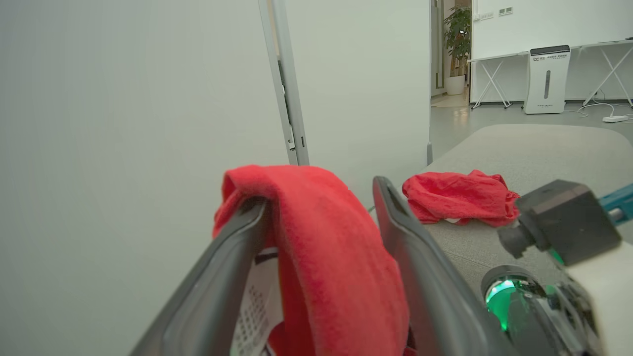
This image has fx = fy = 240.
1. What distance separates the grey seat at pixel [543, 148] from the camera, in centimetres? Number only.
74.5
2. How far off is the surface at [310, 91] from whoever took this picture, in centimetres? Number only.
79.8
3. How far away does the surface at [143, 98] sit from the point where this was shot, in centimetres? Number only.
49.7
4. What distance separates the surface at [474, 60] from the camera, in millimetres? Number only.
3369
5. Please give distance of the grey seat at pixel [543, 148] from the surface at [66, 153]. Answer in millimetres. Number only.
1226
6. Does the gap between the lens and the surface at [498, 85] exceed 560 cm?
No
